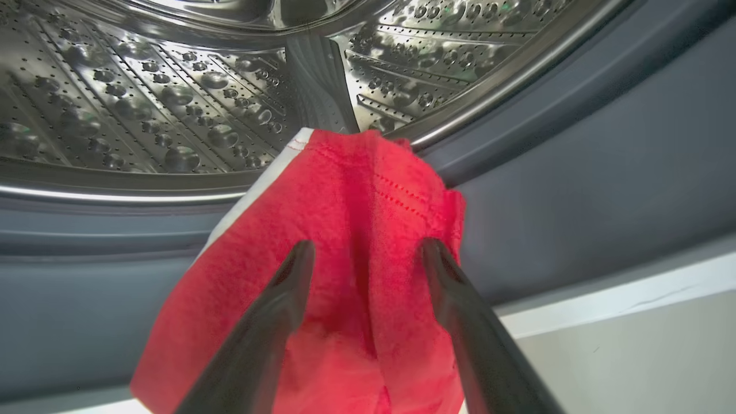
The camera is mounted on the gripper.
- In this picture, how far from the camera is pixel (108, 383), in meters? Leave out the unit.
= 0.114
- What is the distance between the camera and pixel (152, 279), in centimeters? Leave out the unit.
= 14.4
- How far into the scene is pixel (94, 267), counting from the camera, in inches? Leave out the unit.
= 5.3
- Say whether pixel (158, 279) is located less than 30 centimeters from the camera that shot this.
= Yep
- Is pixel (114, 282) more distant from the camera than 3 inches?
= Yep
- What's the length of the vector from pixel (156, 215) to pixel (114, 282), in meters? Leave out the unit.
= 0.041
